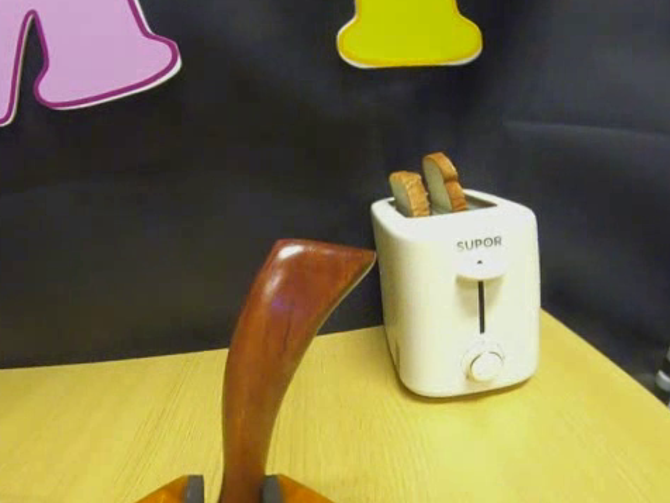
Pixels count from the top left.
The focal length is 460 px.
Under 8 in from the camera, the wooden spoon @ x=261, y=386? Yep.
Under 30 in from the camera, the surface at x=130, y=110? Yep.
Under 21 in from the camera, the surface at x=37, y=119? Yep.
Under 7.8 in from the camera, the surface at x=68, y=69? Nope.
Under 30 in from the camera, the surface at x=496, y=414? Yep.
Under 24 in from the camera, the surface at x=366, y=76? Yep.
